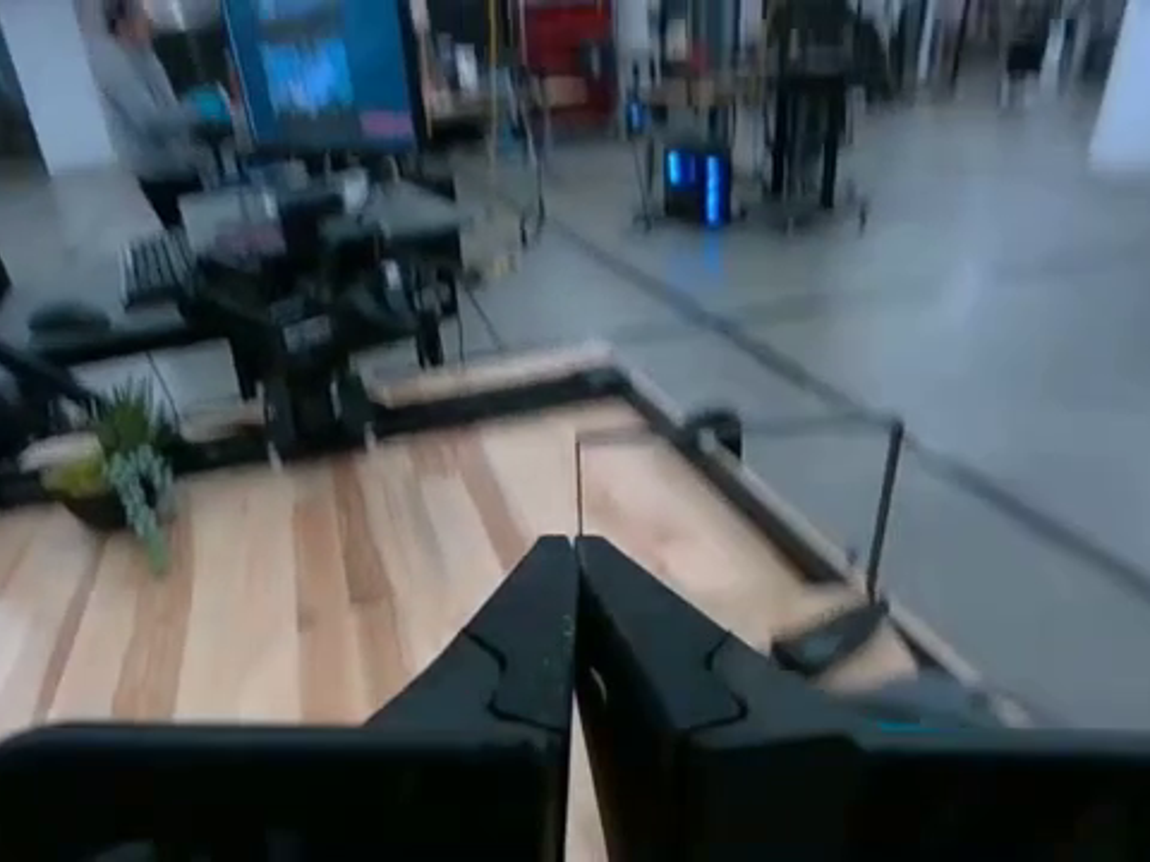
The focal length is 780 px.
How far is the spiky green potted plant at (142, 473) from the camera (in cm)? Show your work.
Real size ≈ 12.2 cm
Edge pixels: (96, 530), (176, 434)
Size in pixels = √((176 − 96)² + (530 − 434)²) = 125 px
Depth = focal length × real size ÷ size in pixels = 780 × 12.2 ÷ 125 = 76.1 cm
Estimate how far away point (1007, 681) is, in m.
1.71
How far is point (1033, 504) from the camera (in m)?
2.28
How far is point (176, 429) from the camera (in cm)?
85.1
